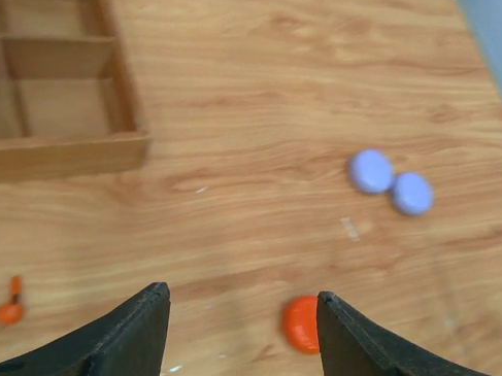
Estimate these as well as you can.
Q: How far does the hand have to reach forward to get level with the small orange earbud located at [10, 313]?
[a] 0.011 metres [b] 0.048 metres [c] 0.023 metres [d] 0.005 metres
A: b
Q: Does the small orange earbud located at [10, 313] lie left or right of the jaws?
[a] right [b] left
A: b
